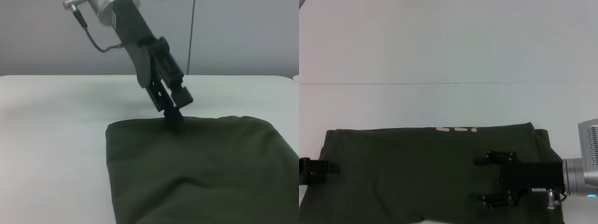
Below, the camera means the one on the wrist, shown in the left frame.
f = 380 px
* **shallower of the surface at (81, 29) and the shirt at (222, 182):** shirt at (222, 182)
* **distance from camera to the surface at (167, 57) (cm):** 49.2
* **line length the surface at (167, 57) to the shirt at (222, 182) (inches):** 6.9
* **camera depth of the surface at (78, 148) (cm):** 48.8
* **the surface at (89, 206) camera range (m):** 0.382
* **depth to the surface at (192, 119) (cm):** 56.8
